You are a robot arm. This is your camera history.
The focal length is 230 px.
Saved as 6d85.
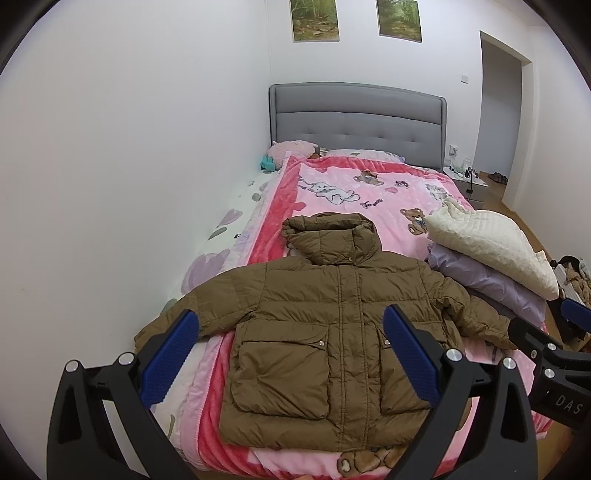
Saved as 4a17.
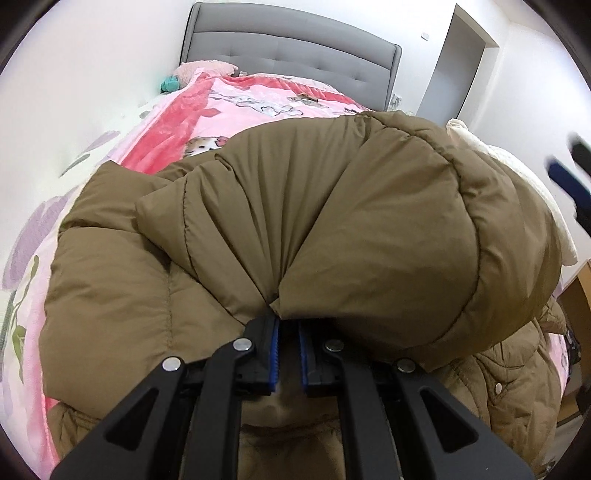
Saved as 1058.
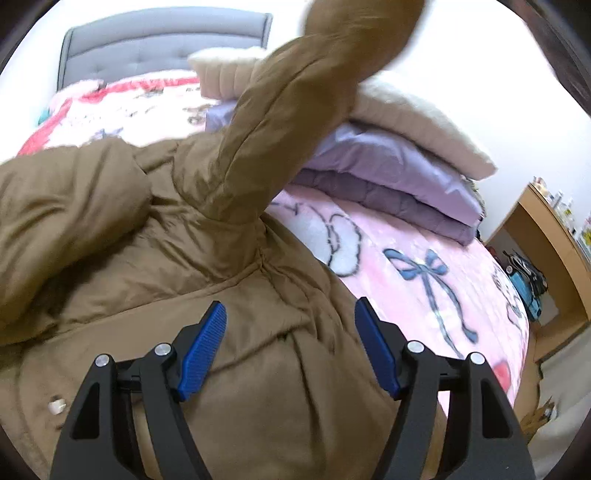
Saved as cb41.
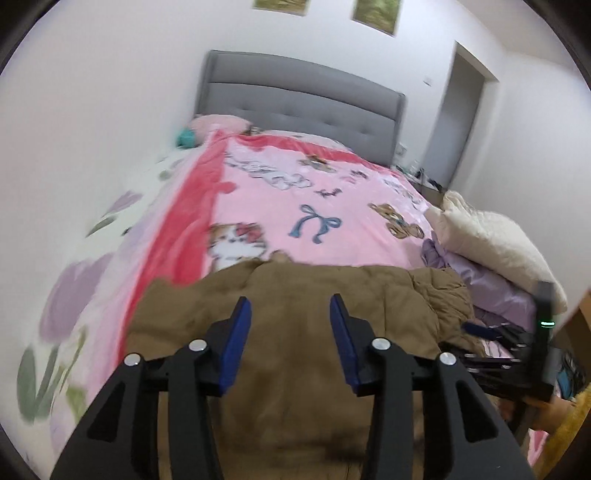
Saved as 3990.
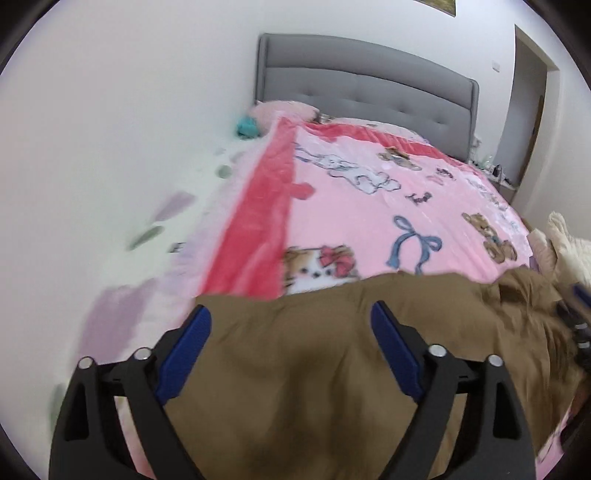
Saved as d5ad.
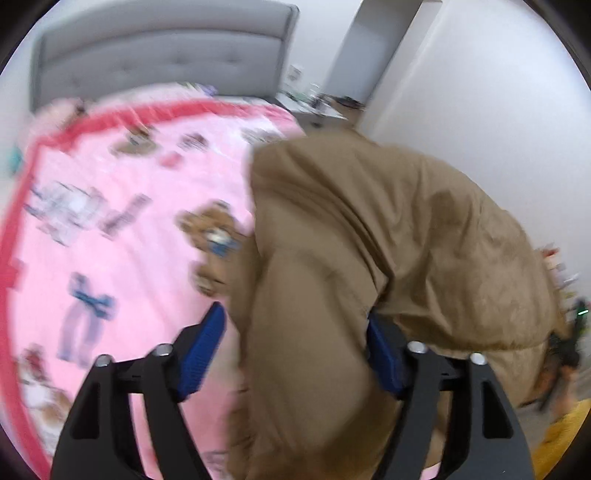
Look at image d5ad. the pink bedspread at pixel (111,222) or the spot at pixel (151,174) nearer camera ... the pink bedspread at pixel (111,222)
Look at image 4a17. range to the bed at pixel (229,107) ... 23.5 inches
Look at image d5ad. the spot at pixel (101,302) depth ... 11.8 inches
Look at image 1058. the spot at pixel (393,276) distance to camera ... 10.2 inches
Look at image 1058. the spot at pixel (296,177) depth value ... 13.2 inches
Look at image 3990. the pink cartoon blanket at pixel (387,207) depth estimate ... 21.0 inches
